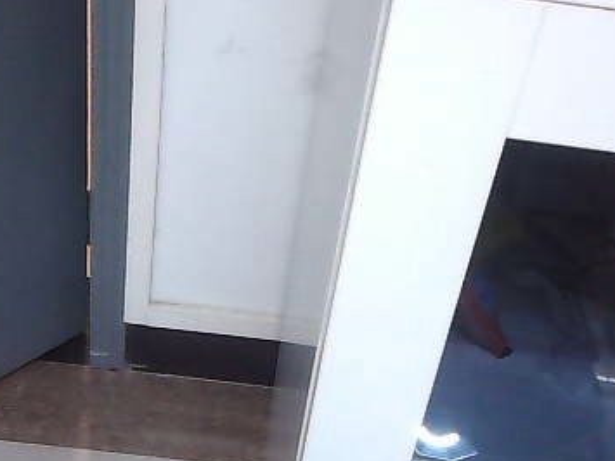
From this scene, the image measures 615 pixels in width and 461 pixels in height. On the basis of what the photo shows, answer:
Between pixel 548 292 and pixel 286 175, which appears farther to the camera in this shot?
pixel 286 175

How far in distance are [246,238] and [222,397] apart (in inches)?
12.25

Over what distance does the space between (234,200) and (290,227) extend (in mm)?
98

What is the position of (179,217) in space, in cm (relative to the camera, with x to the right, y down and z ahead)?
(-19.9, -2.0, 121.1)

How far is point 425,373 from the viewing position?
48.1 cm

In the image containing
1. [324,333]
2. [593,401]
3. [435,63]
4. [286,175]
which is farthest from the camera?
[286,175]

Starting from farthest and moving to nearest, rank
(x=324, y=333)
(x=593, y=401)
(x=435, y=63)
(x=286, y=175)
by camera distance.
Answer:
(x=286, y=175)
(x=593, y=401)
(x=324, y=333)
(x=435, y=63)

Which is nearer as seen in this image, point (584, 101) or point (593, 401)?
point (584, 101)

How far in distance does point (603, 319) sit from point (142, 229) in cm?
69.0

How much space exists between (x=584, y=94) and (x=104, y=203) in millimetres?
928

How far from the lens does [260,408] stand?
135.8cm

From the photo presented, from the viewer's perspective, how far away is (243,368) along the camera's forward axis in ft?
4.518

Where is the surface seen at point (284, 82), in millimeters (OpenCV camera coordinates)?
(-31, -207, 1086)

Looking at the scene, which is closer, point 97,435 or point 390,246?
point 390,246

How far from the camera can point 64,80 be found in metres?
1.107

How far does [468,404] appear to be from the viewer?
27.94 inches

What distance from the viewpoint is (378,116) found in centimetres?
39.3

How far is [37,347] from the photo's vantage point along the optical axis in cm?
133.8

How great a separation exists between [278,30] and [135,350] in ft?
2.060

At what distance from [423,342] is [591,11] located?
20.6 cm

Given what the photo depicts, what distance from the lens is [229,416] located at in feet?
4.369

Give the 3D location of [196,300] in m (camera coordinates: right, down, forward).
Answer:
(-0.184, 0.116, 1.300)

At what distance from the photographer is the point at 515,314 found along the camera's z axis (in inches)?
32.44
